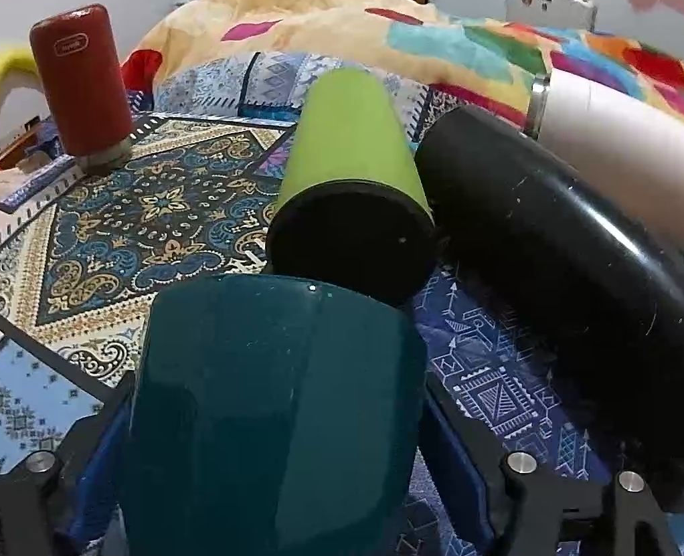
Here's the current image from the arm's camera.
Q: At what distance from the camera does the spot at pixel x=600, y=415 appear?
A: Roughly 14 centimetres
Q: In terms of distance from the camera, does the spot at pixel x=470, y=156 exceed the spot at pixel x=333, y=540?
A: Yep
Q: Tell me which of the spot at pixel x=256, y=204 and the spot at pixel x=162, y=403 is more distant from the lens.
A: The spot at pixel x=256, y=204
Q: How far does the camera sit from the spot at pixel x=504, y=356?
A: Roughly 16 centimetres
